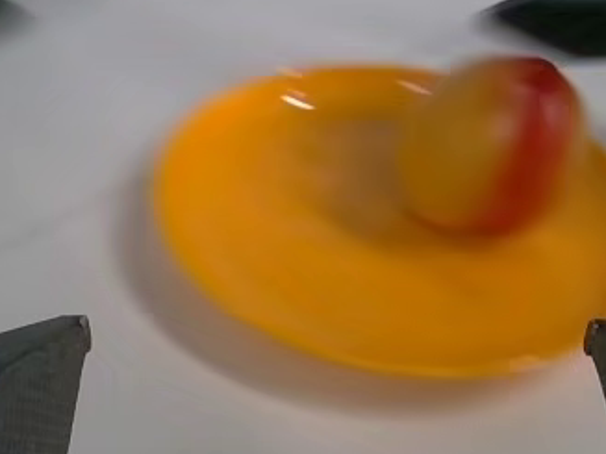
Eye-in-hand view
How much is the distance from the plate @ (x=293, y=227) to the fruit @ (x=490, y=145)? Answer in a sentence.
Between the plate @ (x=293, y=227) and the fruit @ (x=490, y=145), the distance is 0.080 meters.
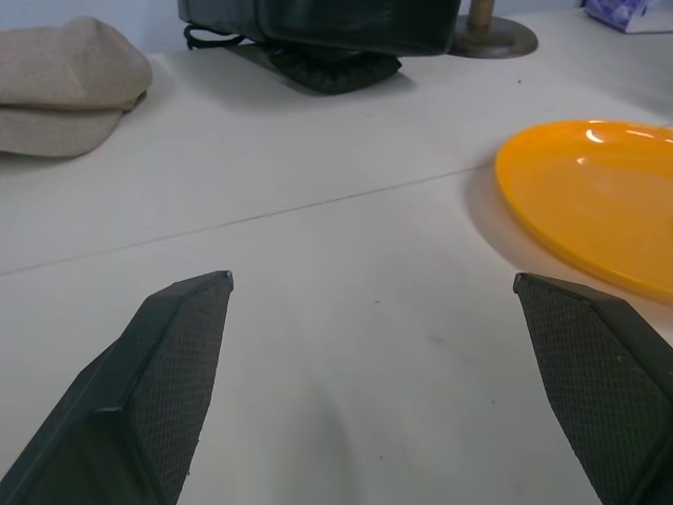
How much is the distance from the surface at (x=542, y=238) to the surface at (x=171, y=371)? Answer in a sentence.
Between the surface at (x=542, y=238) and the surface at (x=171, y=371), the distance is 0.212 meters.
